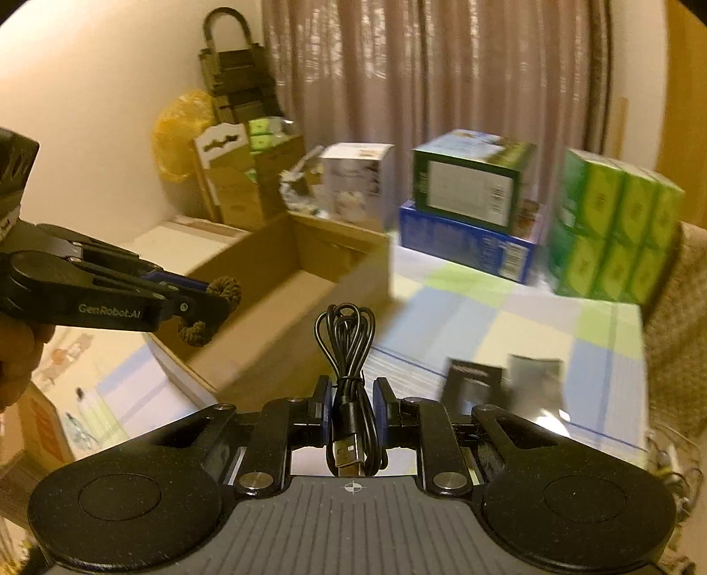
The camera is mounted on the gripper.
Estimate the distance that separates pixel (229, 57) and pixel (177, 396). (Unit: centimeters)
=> 195.7 centimeters
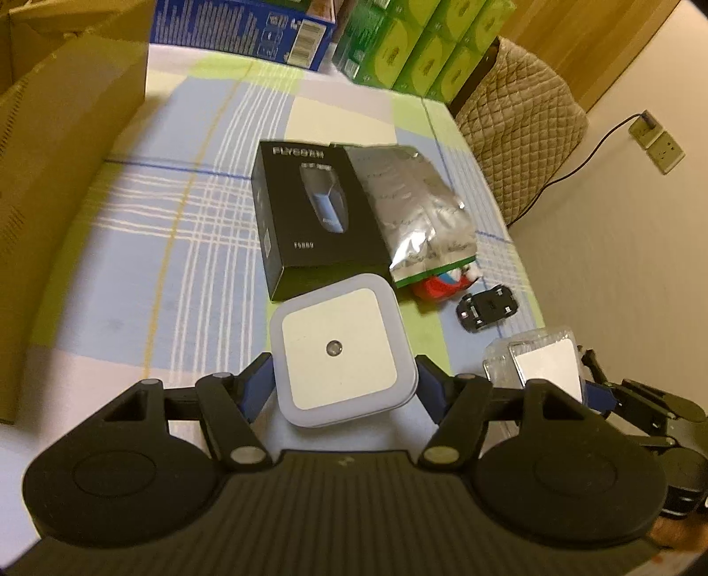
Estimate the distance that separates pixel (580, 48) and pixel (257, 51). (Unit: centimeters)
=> 75.0 centimeters
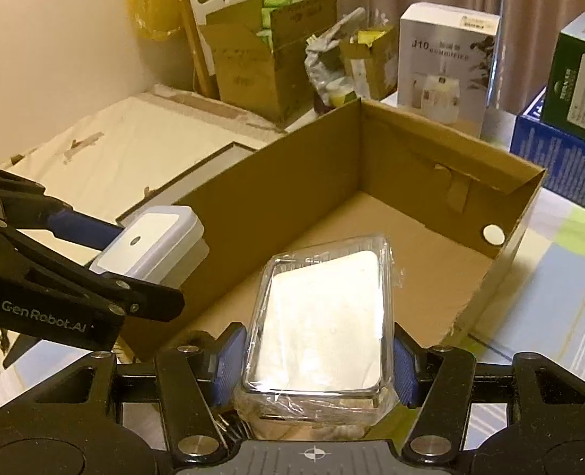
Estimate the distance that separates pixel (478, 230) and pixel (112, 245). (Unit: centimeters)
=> 33.9 centimeters
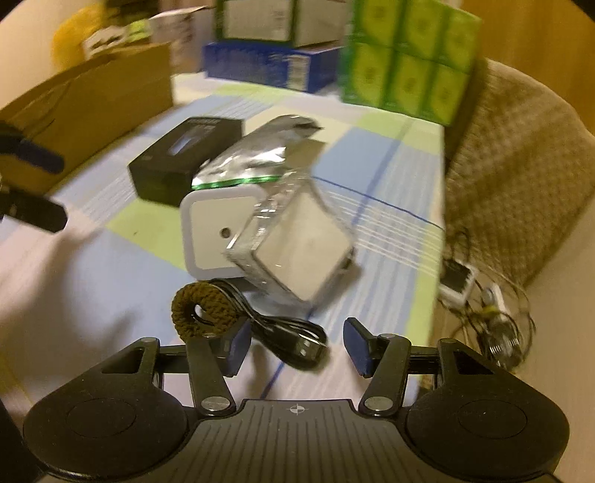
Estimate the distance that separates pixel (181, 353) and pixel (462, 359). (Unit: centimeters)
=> 9.3 centimeters
